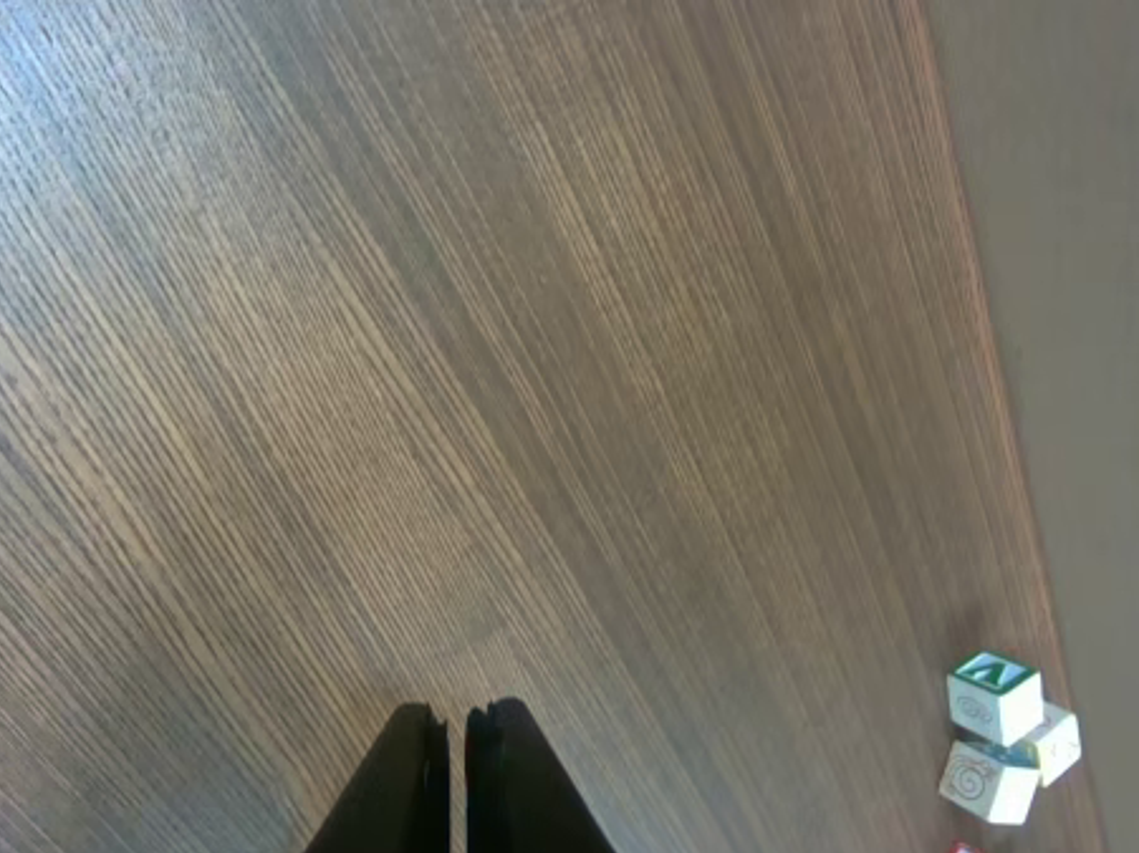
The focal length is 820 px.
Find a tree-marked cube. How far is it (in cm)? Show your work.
Location: (996, 685)
Opposite edges: (995, 654), (995, 740)
Apparent size = 740 - 654 = 86 px
True size ≈ 4.2 cm
Distance from the camera = focal length * true size / apparent size = 820 * 4.2 / 86 = 40.0 cm
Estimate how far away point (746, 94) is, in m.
0.312
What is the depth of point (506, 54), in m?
0.272
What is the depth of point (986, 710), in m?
0.402
